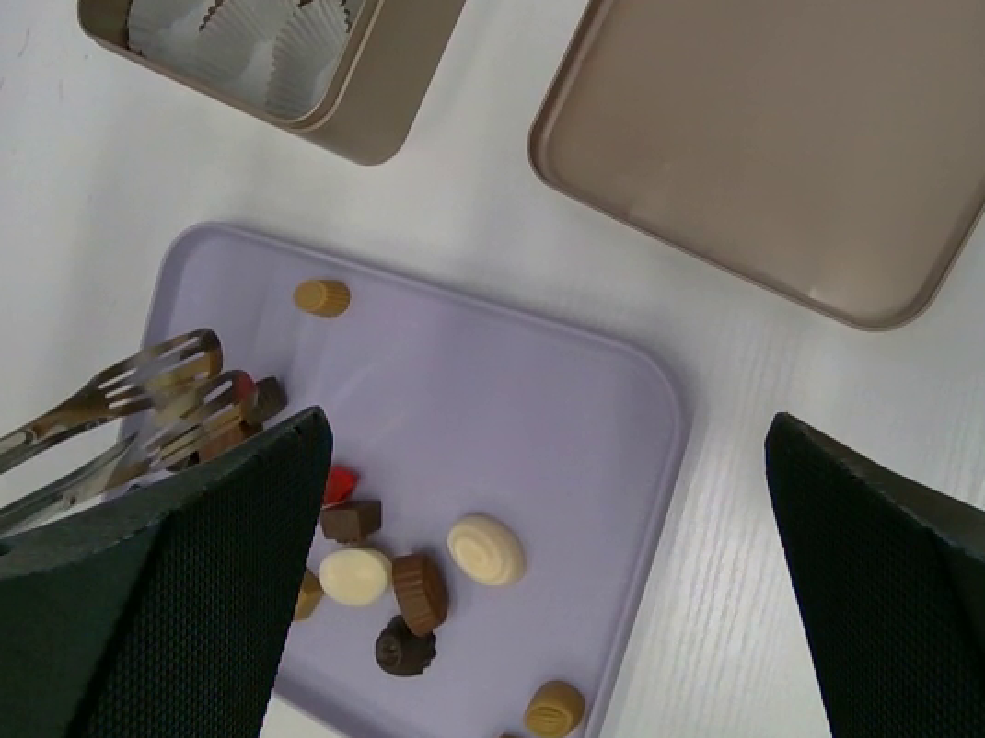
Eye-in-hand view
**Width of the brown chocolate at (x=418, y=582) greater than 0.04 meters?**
no

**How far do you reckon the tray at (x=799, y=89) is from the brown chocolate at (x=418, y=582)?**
0.270 meters

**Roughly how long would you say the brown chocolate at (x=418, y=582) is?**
0.035 meters

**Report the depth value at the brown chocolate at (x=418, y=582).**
0.322 meters

